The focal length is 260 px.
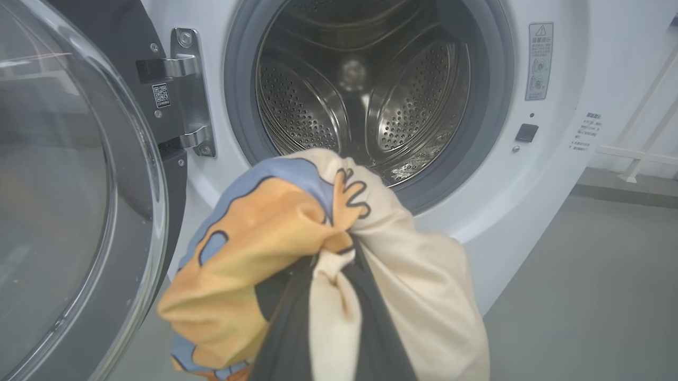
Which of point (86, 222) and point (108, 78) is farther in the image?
point (86, 222)

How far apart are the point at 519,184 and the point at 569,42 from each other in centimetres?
17.3

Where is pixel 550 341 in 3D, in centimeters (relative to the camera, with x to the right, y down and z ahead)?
(47.3, 34.0, 56.7)

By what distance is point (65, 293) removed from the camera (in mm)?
191

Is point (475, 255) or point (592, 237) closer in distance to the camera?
point (475, 255)

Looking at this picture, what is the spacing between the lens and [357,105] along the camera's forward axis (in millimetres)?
603

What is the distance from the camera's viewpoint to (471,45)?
0.29 m

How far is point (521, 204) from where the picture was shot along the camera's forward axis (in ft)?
1.15

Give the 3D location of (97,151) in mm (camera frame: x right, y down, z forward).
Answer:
(-178, -29, 183)

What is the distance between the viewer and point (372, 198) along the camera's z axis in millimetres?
90

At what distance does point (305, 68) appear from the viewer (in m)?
0.56

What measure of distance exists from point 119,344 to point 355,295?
0.19 meters

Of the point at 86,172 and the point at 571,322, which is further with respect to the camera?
the point at 571,322

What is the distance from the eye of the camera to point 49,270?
18.2cm

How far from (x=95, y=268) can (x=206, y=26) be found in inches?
9.46

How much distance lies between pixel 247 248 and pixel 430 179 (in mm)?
345

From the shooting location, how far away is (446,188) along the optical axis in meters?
0.35
